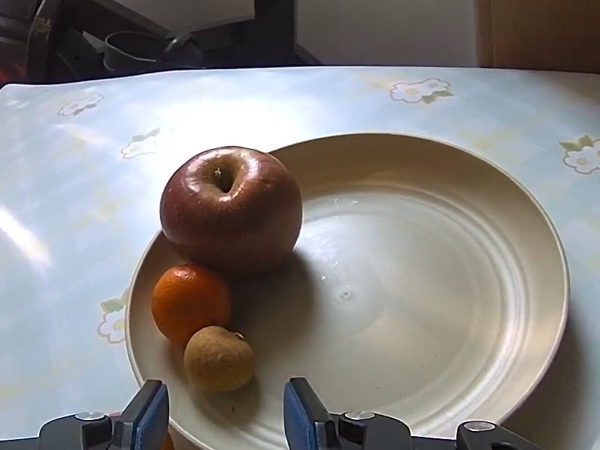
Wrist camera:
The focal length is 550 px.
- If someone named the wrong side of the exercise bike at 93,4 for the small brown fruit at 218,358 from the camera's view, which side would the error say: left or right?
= left
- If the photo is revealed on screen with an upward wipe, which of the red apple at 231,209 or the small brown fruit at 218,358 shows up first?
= the small brown fruit
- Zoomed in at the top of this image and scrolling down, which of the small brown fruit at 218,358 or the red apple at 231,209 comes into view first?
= the red apple
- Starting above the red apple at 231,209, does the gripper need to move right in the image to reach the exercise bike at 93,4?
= no
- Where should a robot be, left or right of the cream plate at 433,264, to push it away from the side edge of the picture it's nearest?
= right
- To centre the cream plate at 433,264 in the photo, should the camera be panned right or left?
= right
